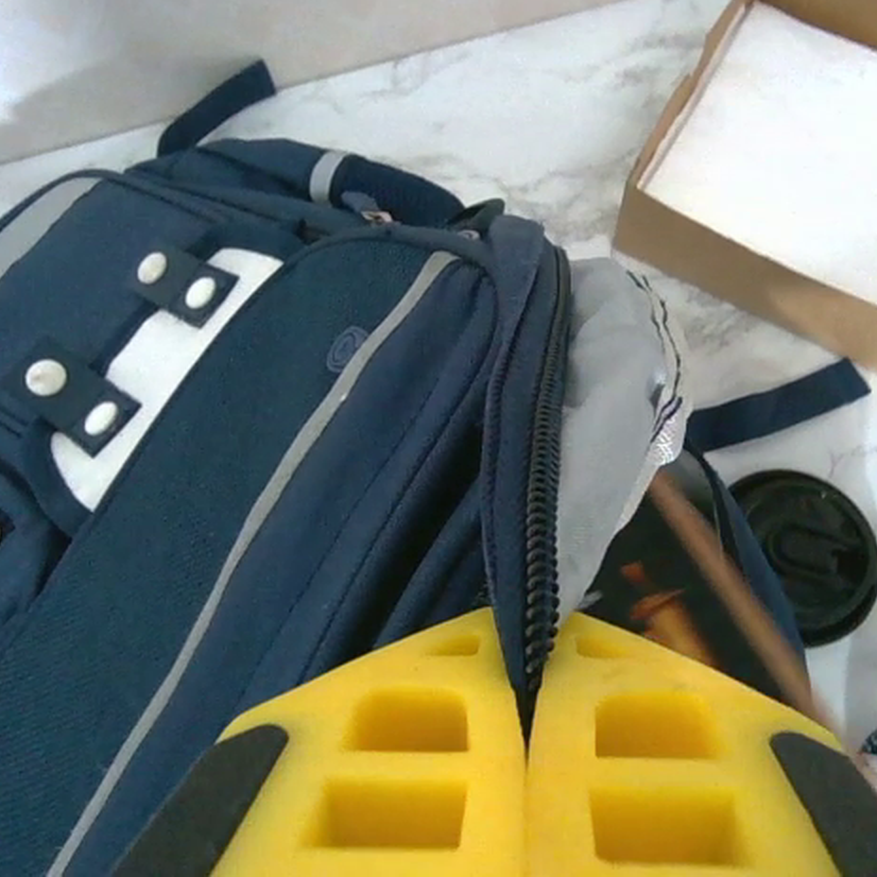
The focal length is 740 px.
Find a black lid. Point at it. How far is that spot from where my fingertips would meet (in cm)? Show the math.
Where the fingertips would meet: pixel (528, 651), depth ≈ 9.5 cm
Black lid: pixel (815, 537), depth ≈ 35.6 cm
Forward = object depth − fingertip depth = 35.6 − 9.5 = 26.1 cm
Right of the fingertips ≈ 14.1 cm
Down from the fingertips ≈ 2.7 cm
Total distance = √(forward² + right² + down²) = √(26.1² + 14.1² + 2.7²) = 29.8 cm
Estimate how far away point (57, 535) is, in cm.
28.8
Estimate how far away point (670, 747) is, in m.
0.073
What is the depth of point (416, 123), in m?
0.466
